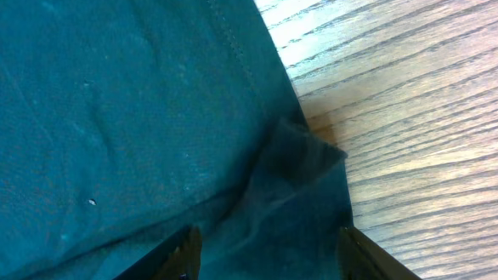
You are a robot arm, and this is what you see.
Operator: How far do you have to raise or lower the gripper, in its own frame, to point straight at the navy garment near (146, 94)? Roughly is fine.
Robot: up by 3 cm
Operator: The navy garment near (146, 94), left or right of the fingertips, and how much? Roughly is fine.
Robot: left by 7 cm
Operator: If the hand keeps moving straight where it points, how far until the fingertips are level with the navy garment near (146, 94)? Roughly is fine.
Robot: 8 cm
